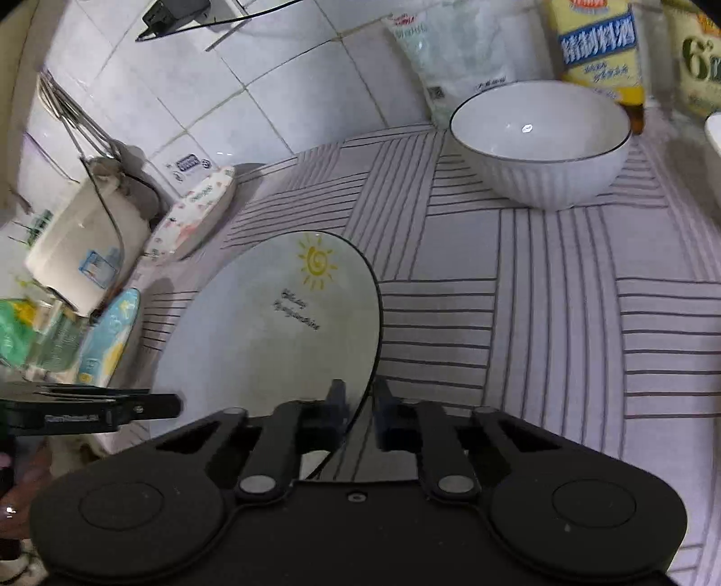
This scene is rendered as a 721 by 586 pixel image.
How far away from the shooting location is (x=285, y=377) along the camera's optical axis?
7.77 inches

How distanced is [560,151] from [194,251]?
43.4 cm

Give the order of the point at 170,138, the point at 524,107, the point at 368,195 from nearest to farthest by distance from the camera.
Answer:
the point at 524,107 → the point at 368,195 → the point at 170,138

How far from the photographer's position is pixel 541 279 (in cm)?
17.2

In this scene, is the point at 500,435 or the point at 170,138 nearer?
the point at 500,435

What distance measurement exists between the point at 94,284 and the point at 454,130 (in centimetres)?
62.8

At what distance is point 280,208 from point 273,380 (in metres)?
0.225

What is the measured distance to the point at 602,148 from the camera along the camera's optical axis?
0.161 meters

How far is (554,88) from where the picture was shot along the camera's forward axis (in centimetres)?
17.7

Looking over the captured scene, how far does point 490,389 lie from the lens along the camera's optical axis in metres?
0.155

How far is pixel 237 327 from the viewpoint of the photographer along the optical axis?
9.07 inches

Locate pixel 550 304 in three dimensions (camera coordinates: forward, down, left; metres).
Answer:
(0.162, -0.004, -0.106)

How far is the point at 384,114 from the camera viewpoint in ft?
1.164

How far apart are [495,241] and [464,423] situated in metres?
0.151

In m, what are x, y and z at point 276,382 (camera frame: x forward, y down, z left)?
(0.198, 0.043, 0.048)

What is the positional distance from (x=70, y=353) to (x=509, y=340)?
768mm

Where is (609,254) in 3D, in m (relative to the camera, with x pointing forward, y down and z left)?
(0.157, -0.033, -0.150)

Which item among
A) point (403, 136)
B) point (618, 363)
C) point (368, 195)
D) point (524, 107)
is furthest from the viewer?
point (403, 136)

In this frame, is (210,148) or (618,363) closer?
(618,363)

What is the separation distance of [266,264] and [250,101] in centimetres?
30.1

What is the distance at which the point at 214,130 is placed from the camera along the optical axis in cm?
43.6

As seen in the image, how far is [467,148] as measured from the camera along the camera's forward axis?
17.2 centimetres

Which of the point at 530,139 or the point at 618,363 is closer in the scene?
the point at 618,363
